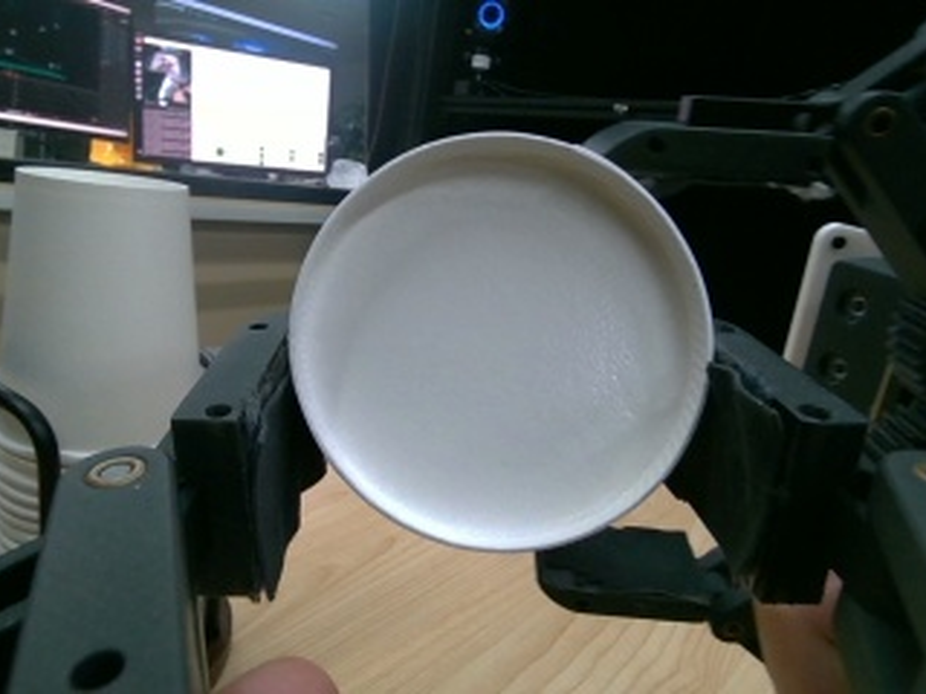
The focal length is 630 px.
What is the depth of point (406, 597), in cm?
32.9
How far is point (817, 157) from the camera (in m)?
0.12
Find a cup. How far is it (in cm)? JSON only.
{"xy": [502, 339], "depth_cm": 8.9}
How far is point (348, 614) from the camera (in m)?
0.31
